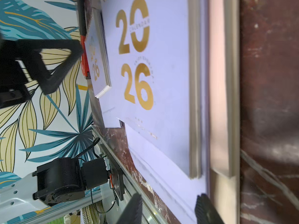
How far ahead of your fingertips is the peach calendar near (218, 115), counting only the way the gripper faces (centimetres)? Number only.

1.9

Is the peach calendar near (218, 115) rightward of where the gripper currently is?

yes

